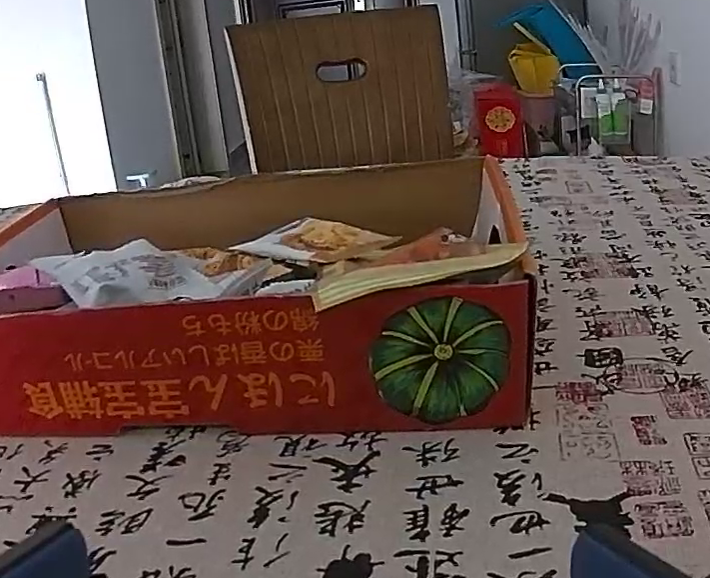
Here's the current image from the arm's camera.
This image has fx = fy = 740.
Distance of the point at (25, 301) from camera < 20 cm? Write 1 for yes and 0 for no.
0

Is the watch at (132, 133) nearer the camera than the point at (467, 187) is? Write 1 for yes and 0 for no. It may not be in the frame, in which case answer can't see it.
can't see it

At which pixel can you see a shallow red cardboard box, and how far away, in centimetres? It may not be in the frame, in which case answer can't see it.
(221, 379), 32 cm

Work out how far the point at (133, 314) is from the camera's viewpoint. No need to be exact.
Around 31 cm

